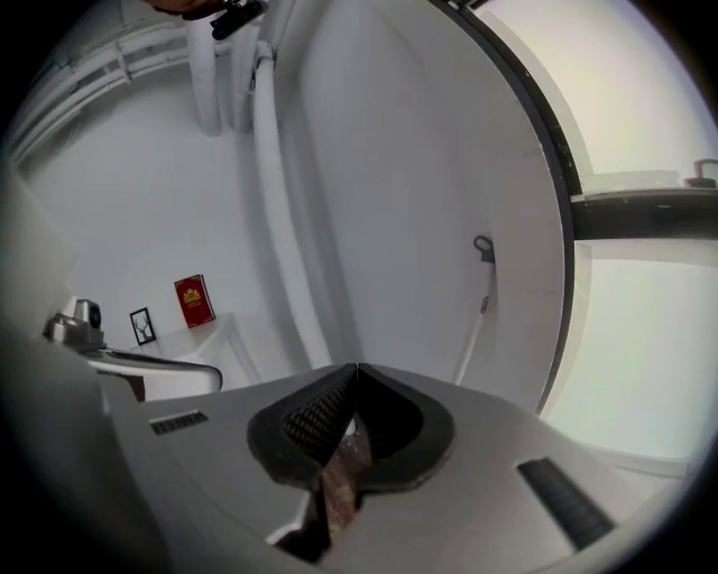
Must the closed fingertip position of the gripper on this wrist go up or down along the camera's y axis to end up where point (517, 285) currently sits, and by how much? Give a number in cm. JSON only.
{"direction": "up", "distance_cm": 5.1}

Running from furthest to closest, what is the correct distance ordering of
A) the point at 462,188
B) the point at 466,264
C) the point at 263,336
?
the point at 263,336, the point at 466,264, the point at 462,188

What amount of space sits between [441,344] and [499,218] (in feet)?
0.91

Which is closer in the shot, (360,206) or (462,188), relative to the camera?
(462,188)

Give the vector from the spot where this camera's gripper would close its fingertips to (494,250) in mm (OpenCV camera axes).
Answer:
(196, -100, 95)

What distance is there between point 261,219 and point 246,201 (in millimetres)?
155

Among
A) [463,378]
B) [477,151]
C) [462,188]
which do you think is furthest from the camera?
[463,378]

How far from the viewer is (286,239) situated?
0.55 m

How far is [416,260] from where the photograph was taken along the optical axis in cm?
34.8

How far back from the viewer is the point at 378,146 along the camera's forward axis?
32.9 centimetres

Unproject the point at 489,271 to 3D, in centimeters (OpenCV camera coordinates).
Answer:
(19.1, -1.7, 21.5)

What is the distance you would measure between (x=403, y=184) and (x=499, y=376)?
406mm

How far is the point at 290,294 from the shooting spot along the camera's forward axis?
1.888 ft

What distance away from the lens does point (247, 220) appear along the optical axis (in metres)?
0.87

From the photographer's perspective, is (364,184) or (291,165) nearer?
(364,184)

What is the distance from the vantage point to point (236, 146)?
782 mm

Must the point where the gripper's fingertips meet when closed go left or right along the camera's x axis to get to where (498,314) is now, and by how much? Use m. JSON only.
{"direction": "right", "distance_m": 0.217}

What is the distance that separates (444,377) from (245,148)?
1.55m

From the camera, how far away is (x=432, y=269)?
31.7cm

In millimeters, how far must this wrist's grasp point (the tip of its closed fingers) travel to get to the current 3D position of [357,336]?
719

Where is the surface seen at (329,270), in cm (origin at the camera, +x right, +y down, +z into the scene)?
(-16.1, -6.6, 86.3)

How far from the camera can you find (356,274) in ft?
2.02

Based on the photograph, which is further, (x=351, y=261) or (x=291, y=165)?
(x=291, y=165)

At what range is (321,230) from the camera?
0.80 m

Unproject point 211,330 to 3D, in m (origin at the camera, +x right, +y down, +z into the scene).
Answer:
(-0.644, 0.202, 0.580)

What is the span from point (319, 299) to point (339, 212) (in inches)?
22.11

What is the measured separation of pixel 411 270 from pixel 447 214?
14.8 centimetres
